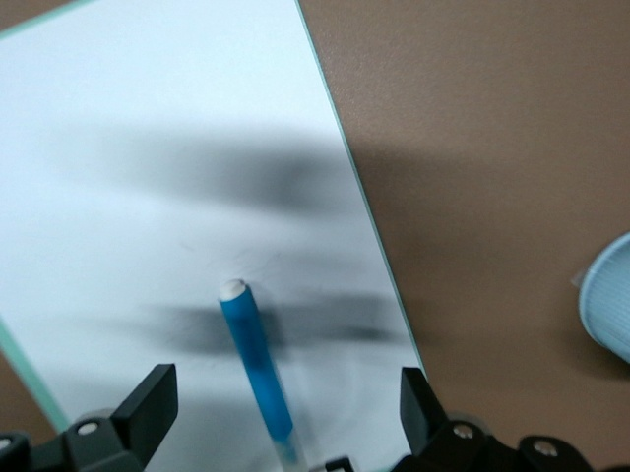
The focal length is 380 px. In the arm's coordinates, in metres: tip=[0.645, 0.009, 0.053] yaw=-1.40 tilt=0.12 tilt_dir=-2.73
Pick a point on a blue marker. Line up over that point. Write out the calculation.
Blue marker: at (253, 363)
Going straight down, the gripper lands at: (294, 320)
Error right in the picture ~ -0.024 m
Error up in the picture ~ -0.020 m
Picture right, in the arm's axes = (cos(yaw), sin(yaw)) = (cos(-1.40), sin(-1.40)) = (0.170, -0.985)
Picture up, in the arm's axes = (-sin(yaw), cos(yaw)) = (0.985, 0.170)
Move = error right * picture right + error up * picture up = -0.024 * (0.170, -0.985) + (-0.020) * (0.985, 0.170) = (-0.024, 0.020) m
Goal = tip + move = (0.645, 0.009) + (-0.024, 0.020) = (0.621, 0.029) m
Length of the move = sqrt((-0.024)**2 + 0.020**2) = 0.031 m
Already lined up (within 0.02 m)? 0.031 >= 0.02, so no
